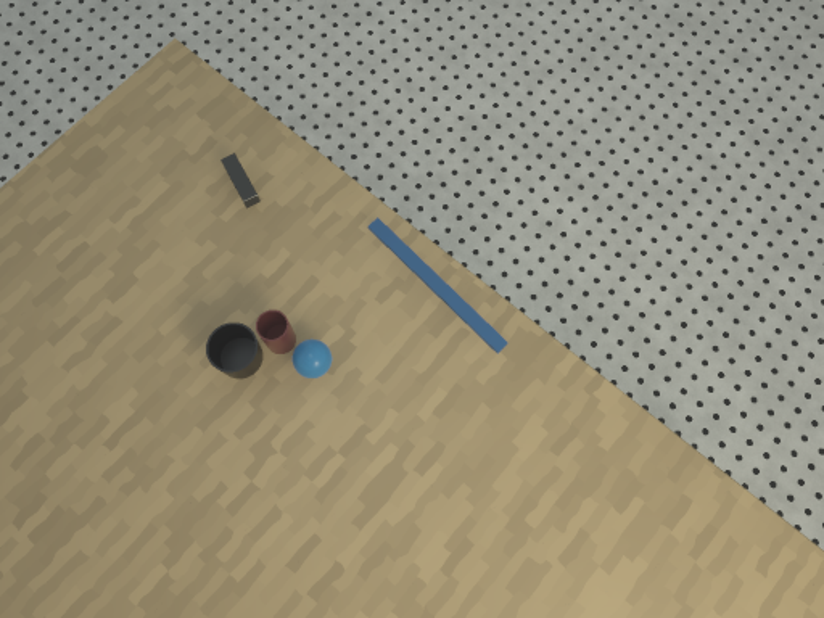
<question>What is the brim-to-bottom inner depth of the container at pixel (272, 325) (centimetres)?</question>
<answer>5</answer>
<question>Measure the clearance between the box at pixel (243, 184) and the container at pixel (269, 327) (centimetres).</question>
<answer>15</answer>
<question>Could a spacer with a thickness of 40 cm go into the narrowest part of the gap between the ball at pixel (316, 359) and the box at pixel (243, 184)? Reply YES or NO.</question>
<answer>NO</answer>
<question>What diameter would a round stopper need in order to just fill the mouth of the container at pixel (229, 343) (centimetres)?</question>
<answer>5</answer>
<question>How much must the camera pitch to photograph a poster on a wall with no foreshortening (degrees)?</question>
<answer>72</answer>
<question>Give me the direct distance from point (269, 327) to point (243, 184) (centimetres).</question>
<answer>18</answer>
